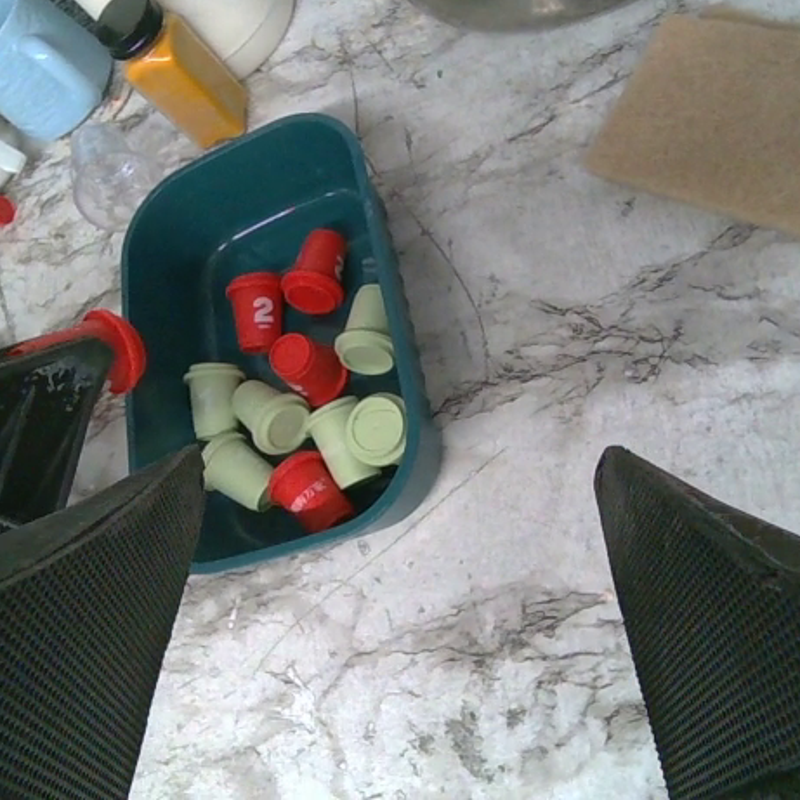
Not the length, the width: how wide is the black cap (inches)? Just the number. 1.6
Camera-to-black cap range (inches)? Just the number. 16.1
